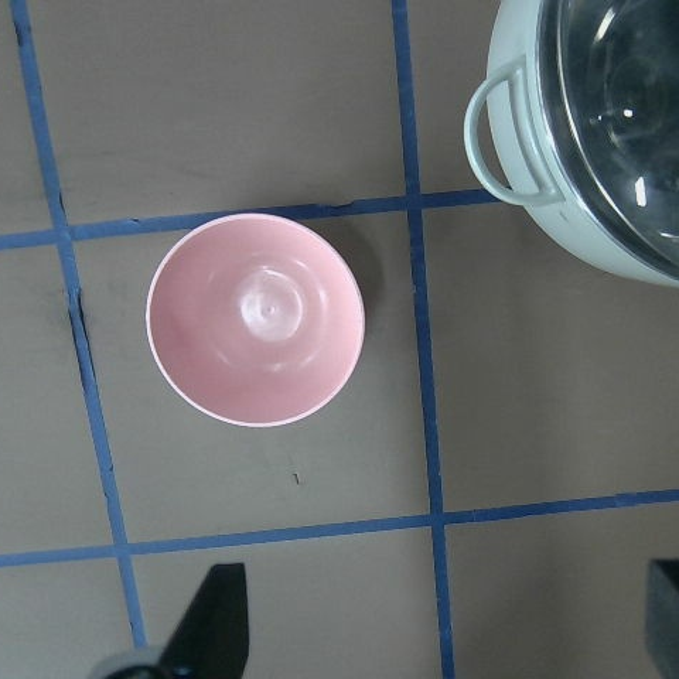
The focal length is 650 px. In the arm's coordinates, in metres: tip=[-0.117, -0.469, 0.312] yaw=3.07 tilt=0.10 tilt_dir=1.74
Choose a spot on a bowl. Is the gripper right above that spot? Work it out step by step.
Bowl: pixel (256, 318)
Spot straight below the gripper: (397, 333)
Offset right in the picture: about -0.098 m
Offset up in the picture: about 0.013 m
Picture right, in the arm's axes = (cos(yaw), sin(yaw)) = (cos(3.07), sin(3.07)) = (-0.997, 0.072)
Picture up, in the arm's axes = (-sin(yaw), cos(yaw)) = (-0.072, -0.997)
Move = offset right * picture right + offset up * picture up = -0.098 * (-0.997, 0.072) + 0.013 * (-0.072, -0.997) = (0.097, -0.020) m
New position = tip + move = (-0.117, -0.469) + (0.097, -0.020) = (-0.020, -0.489) m
Distance to move = sqrt(0.097^2 + (-0.020)^2) = 0.099 m
Lined up (within 0.02 m)? 0.099 >= 0.02, so no
